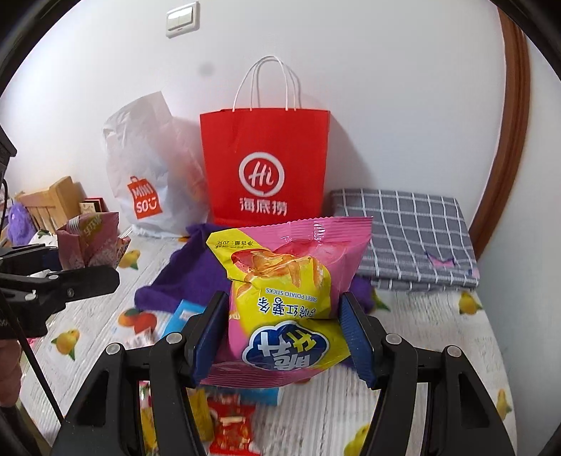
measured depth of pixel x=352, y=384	21.6 cm
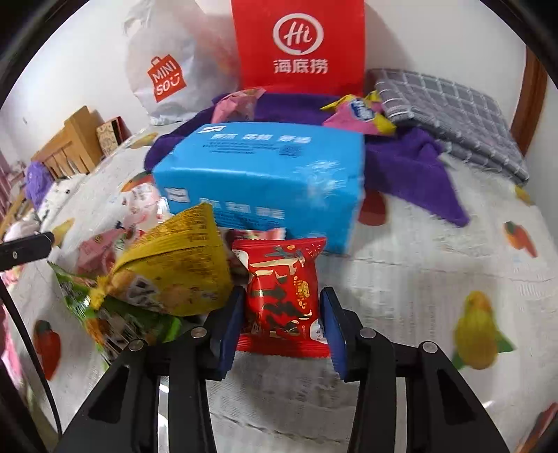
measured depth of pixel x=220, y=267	9.7 cm
